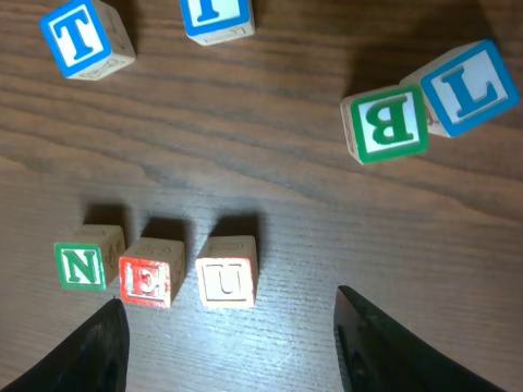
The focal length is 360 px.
The lateral shift required before the jaws line up with the green-edged cube at x=385, y=125 is 72 millimeters right.
Measured along the approach axis, the fingertips are short of the green-edged cube at x=385, y=125 by 83 millimeters.
